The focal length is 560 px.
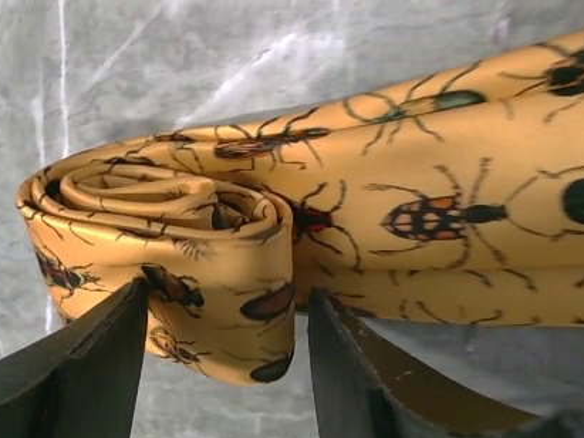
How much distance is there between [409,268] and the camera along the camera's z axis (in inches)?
5.17

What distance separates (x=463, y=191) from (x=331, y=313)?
3.7 cm

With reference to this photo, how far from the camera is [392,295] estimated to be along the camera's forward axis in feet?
0.460

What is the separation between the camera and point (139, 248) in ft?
0.429

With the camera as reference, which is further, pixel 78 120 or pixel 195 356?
pixel 78 120

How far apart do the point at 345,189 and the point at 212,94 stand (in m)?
0.050

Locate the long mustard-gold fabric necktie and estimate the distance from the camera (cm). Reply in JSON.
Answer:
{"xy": [479, 228], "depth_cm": 11.8}

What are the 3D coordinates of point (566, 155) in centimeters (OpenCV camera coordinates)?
(5.0, -1.2, 10.5)

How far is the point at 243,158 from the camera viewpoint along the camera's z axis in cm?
14.0

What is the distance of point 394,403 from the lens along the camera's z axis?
7.4 centimetres

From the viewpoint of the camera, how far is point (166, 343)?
147 mm

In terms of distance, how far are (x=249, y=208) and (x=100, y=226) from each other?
3.7 centimetres

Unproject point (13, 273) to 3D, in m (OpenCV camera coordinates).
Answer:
(-0.120, 0.023, 0.230)

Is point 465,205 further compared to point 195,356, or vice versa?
point 195,356

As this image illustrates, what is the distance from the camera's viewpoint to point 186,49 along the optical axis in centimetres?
15.1

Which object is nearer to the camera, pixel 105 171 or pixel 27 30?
pixel 105 171

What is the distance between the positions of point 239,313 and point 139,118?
7.2 centimetres

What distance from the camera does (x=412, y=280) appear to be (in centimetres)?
13.6
